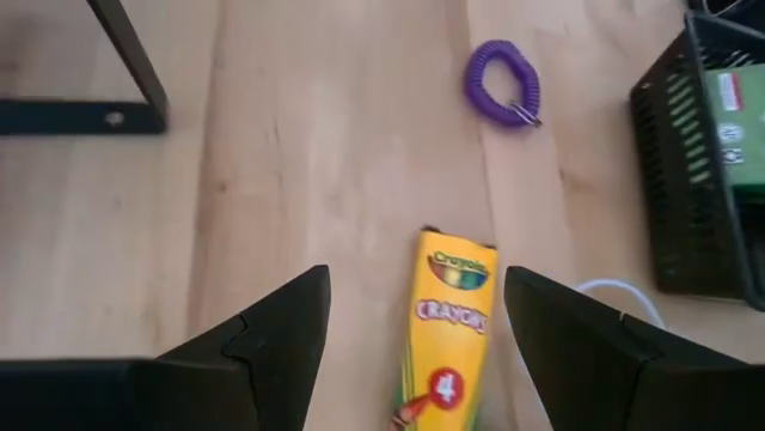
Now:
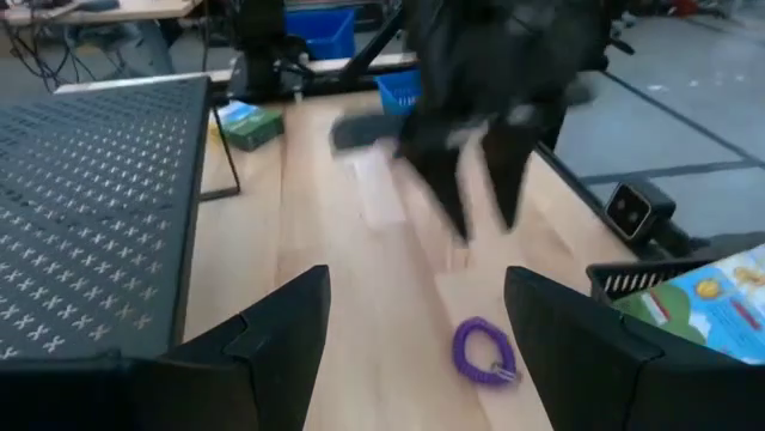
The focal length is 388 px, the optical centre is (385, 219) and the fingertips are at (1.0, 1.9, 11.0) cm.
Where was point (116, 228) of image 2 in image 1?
out of view
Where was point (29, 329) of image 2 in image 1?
out of view
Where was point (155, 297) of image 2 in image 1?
out of view
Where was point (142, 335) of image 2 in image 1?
out of view
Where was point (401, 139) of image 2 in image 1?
out of view
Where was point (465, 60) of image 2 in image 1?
out of view
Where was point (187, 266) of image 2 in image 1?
out of view
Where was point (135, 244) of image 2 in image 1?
out of view
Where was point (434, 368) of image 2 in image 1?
[437, 89]
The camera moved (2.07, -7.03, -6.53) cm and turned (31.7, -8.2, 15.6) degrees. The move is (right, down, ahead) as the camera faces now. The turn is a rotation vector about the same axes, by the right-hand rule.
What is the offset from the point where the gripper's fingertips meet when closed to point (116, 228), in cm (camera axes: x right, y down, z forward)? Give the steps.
In image 1: out of view, so can't triangulate
Depth by eye: about 20.5 cm
Right of the camera: about -14.4 cm
Down from the camera: about 0.5 cm
From the fingertips = (right, down, depth) - fingertips = (-14.4, 0.5, 20.5) - (1.0, 1.9, 11.0) = (-15.4, -1.4, 9.5) cm
Between the fingers? no
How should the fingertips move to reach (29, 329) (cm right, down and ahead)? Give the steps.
In image 1: out of view, so can't triangulate
Depth by eye: about 15.7 cm
Right of the camera: about -14.6 cm
Down from the camera: about 4.5 cm
From the fingertips = (right, down, depth) - fingertips = (-14.6, 4.5, 15.7) - (1.0, 1.9, 11.0) = (-15.6, 2.6, 4.7) cm
Between the fingers? no
